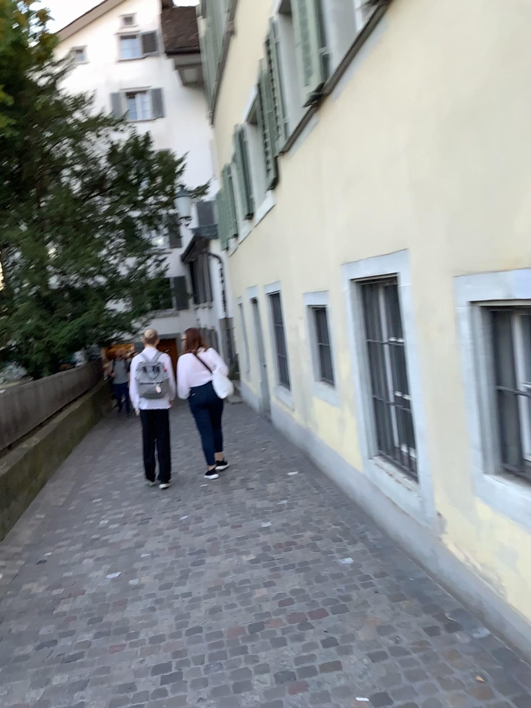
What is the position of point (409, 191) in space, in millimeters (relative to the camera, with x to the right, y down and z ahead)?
(755, -809, 3066)

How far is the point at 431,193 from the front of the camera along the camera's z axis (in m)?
2.81

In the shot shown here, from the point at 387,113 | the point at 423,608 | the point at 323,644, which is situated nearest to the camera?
the point at 323,644

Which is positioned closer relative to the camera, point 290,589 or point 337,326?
point 290,589

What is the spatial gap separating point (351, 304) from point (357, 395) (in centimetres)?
70

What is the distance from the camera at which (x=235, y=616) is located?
3201 mm

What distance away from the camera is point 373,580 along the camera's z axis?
134 inches

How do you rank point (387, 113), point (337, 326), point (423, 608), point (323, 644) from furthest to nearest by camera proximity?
point (337, 326) > point (387, 113) > point (423, 608) > point (323, 644)

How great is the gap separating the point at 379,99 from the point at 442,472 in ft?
6.92

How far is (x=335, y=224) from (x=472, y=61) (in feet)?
7.20

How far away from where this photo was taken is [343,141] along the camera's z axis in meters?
4.12

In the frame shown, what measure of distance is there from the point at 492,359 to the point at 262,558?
86.5 inches

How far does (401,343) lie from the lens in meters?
3.71

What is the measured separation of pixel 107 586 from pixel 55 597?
0.34 meters

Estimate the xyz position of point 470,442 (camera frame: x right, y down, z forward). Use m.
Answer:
(0.95, 0.45, 2.72)

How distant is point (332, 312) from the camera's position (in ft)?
16.4

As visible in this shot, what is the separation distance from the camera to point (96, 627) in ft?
10.9

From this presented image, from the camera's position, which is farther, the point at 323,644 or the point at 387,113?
the point at 387,113

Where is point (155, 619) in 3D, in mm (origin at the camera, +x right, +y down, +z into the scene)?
(-615, 1537, 3311)

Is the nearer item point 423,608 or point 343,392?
point 423,608

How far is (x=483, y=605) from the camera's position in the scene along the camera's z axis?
108 inches

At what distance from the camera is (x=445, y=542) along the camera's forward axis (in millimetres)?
3127

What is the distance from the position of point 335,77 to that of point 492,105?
2272 mm
